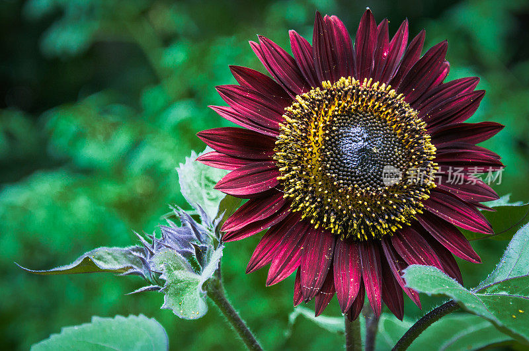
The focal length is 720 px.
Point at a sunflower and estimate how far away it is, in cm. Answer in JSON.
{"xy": [354, 162], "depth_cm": 28.9}
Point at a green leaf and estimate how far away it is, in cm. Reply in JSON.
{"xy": [99, 262], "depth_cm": 26.3}
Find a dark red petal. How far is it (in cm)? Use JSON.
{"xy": [239, 142], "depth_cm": 28.4}
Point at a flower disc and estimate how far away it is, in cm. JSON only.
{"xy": [356, 159], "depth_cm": 28.9}
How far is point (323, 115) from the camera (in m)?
0.30
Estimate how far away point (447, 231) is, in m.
0.28
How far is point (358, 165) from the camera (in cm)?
28.9
